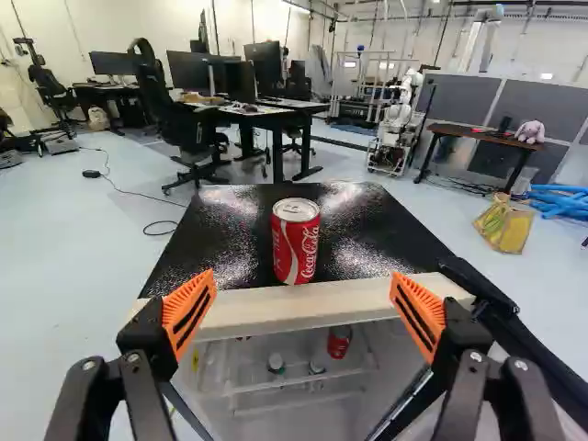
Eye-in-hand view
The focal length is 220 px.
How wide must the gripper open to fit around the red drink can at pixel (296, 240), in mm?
About 56 millimetres.
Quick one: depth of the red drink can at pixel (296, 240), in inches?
About 10.0 inches from the camera.
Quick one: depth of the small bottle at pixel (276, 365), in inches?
It's 23.8 inches away.
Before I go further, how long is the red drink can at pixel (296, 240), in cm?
Roughly 11.2 centimetres at its longest.
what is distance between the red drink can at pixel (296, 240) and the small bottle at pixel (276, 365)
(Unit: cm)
They're about 50.8 centimetres apart.
